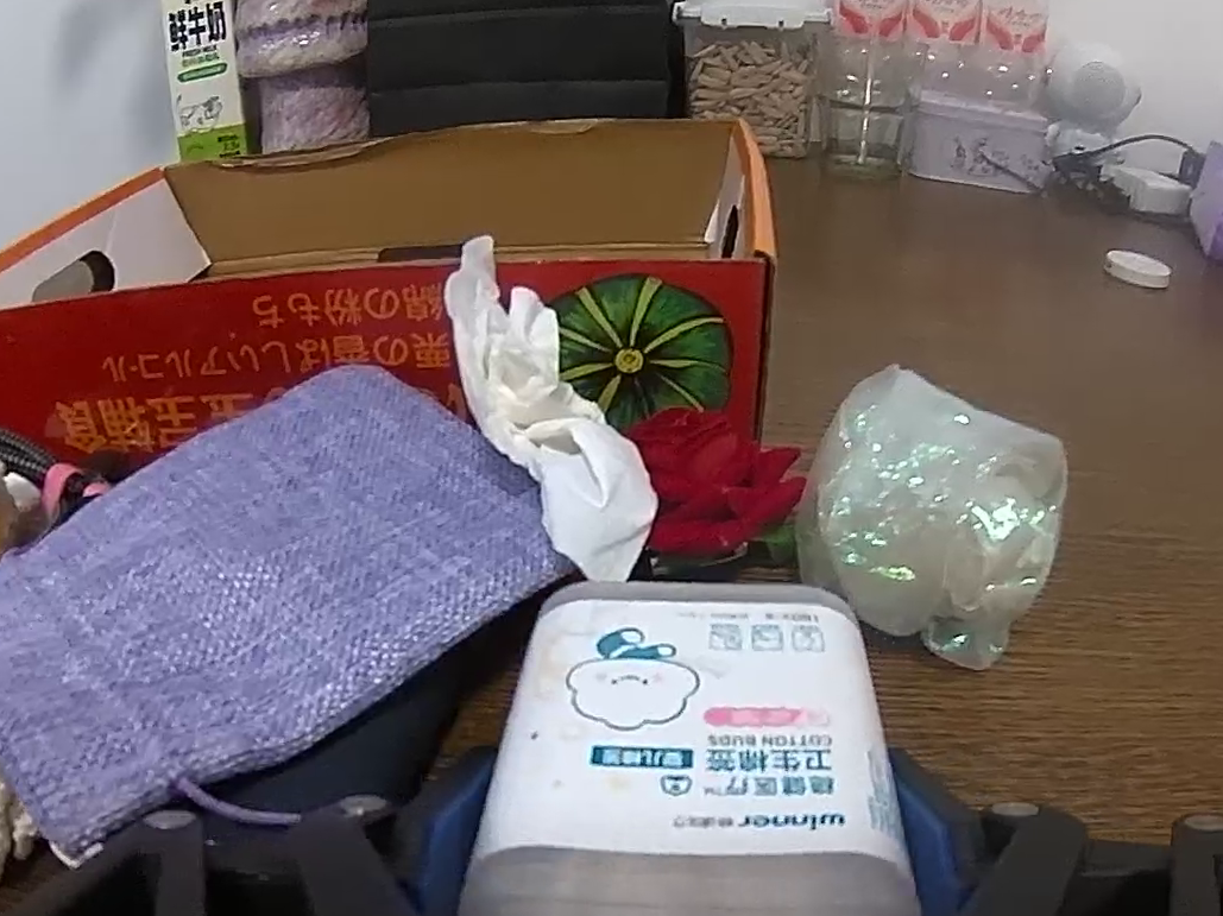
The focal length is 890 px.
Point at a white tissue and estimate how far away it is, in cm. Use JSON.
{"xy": [599, 499], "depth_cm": 18.5}
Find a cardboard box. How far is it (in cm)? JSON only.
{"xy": [215, 322], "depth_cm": 22.6}
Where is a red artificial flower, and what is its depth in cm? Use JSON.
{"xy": [724, 488], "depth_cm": 20.7}
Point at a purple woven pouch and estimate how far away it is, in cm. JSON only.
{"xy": [282, 569], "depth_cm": 16.4}
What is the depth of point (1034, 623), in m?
0.217
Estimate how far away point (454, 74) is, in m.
0.621
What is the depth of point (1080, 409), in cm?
31.5
